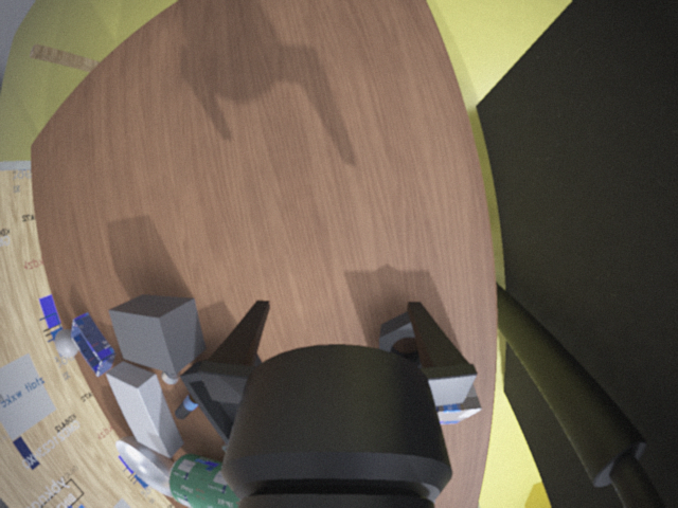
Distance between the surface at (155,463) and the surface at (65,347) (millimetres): 205
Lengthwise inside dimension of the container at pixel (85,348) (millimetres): 62
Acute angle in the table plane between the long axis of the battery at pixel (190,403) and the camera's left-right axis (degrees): 47
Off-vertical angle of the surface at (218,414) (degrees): 2
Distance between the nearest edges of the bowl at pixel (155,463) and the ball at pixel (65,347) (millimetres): 140
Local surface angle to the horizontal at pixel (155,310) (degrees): 90
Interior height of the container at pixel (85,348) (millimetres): 22
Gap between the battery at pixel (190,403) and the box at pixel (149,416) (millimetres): 22
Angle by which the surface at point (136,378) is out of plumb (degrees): 0
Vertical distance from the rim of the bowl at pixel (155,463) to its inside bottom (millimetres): 39
